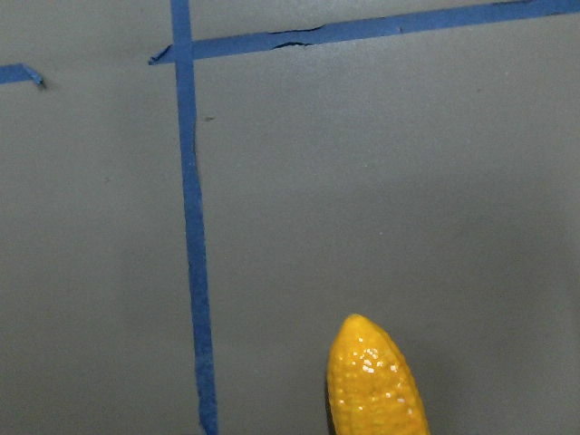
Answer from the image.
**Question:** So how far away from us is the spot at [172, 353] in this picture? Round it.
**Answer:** About 0.22 m.

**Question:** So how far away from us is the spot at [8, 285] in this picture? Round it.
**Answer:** About 0.23 m.

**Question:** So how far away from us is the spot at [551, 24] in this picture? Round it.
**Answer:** About 0.21 m.

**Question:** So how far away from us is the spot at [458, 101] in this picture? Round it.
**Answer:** About 0.21 m.

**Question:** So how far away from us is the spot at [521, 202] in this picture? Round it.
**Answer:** About 0.21 m.

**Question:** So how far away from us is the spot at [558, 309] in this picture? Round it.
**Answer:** About 0.21 m.

